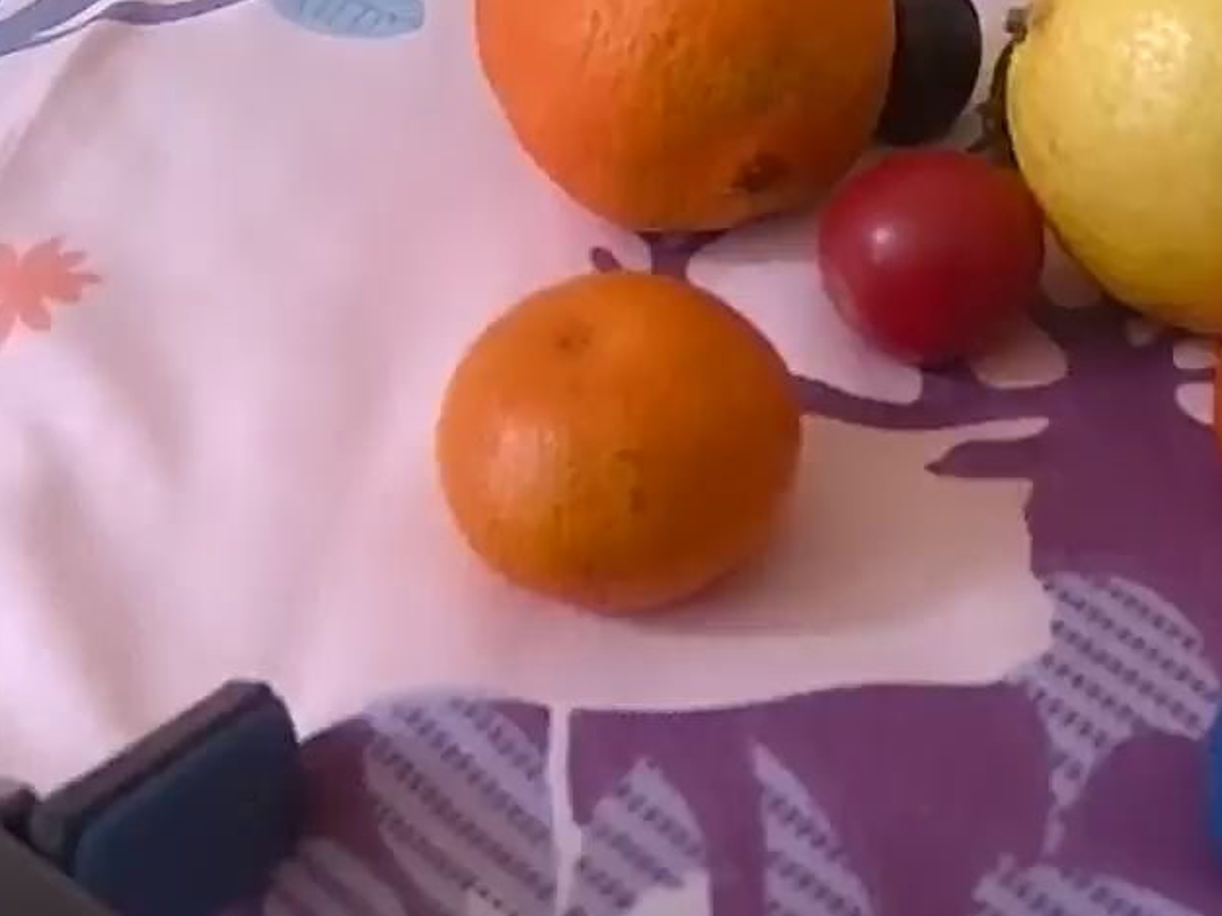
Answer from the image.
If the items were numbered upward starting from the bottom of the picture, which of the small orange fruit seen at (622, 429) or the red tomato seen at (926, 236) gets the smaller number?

the small orange fruit

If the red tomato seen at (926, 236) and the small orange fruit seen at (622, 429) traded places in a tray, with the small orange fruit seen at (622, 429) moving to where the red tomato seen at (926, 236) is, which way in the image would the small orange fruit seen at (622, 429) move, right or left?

right

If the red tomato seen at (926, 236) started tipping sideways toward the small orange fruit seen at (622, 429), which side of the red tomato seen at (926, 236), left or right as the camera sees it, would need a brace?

left

